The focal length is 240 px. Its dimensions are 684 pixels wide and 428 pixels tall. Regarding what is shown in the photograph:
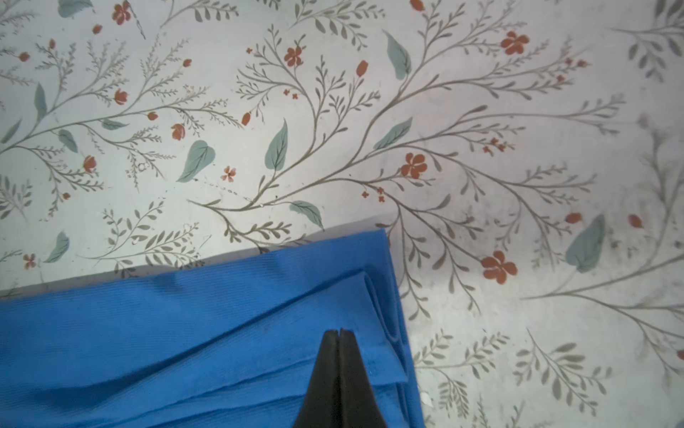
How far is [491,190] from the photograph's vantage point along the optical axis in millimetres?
144

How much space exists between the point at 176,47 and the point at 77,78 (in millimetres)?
86

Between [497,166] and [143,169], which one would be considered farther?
[143,169]

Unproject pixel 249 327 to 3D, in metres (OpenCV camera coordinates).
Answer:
(-0.057, 0.070, 0.149)

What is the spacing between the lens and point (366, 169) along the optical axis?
0.15m

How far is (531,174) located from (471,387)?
125 millimetres

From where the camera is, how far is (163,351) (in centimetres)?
16.1

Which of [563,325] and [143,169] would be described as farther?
[143,169]

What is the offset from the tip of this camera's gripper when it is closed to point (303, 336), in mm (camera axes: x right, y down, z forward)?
(-21, 21, 47)

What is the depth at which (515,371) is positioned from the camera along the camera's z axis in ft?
0.46

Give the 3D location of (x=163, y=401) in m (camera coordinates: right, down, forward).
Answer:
(-0.113, 0.116, 0.152)

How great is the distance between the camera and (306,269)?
0.492 feet

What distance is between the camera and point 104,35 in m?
0.18

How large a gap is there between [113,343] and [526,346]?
0.27 meters

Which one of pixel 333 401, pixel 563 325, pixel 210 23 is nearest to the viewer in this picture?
pixel 333 401

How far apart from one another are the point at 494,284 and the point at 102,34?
32.5cm

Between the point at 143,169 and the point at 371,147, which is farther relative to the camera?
the point at 143,169

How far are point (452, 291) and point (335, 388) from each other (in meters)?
0.11

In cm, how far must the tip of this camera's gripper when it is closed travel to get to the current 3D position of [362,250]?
5.9

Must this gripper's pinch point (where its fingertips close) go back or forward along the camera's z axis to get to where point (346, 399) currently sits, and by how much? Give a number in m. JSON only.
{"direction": "back", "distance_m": 0.033}

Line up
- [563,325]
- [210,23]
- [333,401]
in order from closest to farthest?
[333,401] < [563,325] < [210,23]

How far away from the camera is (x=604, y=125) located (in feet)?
0.45

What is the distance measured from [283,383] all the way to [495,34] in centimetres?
23.9

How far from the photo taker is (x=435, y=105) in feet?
0.49

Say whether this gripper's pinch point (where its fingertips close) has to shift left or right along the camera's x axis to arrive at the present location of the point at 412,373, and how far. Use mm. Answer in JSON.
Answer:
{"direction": "right", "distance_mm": 45}

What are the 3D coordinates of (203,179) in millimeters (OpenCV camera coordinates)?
(-97, -19, 169)

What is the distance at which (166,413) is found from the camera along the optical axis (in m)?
0.15
